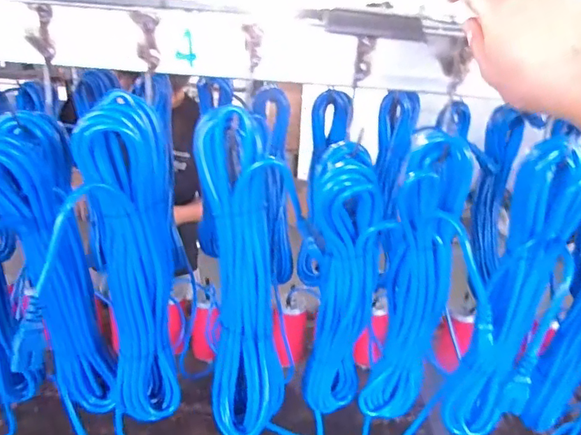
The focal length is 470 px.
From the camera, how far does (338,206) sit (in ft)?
1.410

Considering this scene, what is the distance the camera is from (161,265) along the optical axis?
485mm

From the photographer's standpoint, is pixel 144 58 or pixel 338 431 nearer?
pixel 144 58

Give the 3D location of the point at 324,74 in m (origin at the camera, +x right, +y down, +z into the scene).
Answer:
(0.034, -0.141, 0.465)

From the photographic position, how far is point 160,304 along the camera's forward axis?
0.501 meters

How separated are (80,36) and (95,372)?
1.221ft

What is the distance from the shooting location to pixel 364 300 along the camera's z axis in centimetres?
50.7

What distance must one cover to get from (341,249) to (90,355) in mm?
320

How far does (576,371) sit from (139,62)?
1.913 feet

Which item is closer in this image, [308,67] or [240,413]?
[308,67]

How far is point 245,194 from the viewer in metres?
0.449

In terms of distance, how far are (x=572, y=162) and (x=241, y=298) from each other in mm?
344

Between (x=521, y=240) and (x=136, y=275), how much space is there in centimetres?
38.8

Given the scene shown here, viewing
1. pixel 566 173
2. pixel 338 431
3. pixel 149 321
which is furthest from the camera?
pixel 338 431

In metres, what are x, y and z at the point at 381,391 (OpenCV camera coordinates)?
(0.111, 0.214, 0.575)

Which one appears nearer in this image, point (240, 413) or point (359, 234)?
point (359, 234)

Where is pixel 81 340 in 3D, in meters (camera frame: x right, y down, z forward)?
(-0.235, 0.139, 0.542)

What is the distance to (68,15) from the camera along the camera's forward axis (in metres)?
0.446

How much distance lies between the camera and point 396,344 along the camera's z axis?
21.06 inches

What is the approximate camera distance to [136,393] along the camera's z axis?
0.522 meters

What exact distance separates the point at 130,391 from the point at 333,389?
0.795ft

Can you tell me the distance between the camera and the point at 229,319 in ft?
1.615

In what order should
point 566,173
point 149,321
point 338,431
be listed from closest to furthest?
point 566,173
point 149,321
point 338,431
